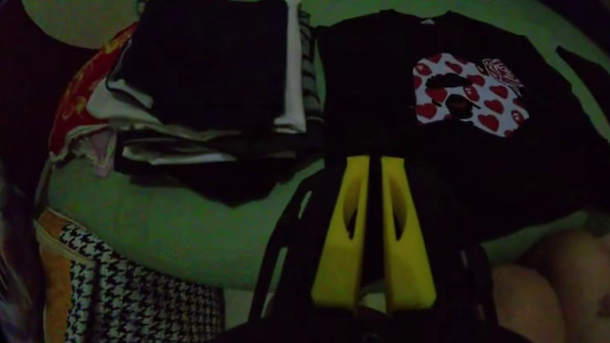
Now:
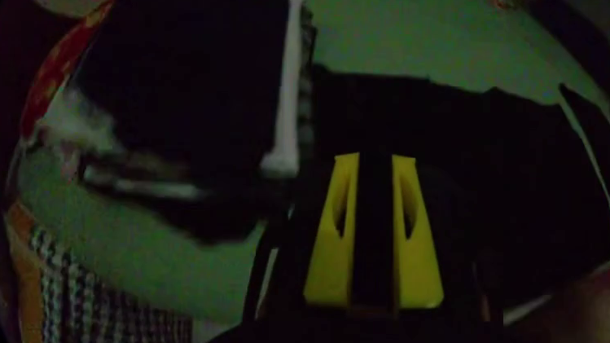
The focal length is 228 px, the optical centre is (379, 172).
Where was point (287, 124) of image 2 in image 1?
[294, 94]
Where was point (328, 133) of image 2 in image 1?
[333, 106]
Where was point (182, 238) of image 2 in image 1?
[209, 206]
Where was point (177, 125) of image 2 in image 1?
[205, 99]
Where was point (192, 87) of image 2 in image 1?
[216, 72]
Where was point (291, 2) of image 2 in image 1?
[289, 5]
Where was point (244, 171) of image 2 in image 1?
[260, 129]
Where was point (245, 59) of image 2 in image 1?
[256, 50]
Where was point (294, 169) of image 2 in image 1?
[301, 128]
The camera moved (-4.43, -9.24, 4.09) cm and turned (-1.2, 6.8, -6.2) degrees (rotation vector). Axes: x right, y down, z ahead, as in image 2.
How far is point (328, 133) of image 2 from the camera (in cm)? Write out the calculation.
In image 1: (333, 106)
Lens distortion: small
Without the rotation = (333, 106) rotated by (1.2, -6.8, 6.2) degrees = (312, 92)
Parallax in y = 92 − 133 = -41 px
Pixels from centre = 92 − 172 = -80 px
Depth = (focal length × move down − pixels from centre × move ahead) / parallax = (228 × (-9.24) − (-80) × 4.09) / (-41) = (-2106.72 − (-327.2)) / (-41) = -1779.52 / (-41) = 43.4 cm
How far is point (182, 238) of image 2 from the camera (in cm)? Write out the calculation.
In image 1: (209, 206)
Lens distortion: too large to triangulate
Depth ≈ 29.7 cm
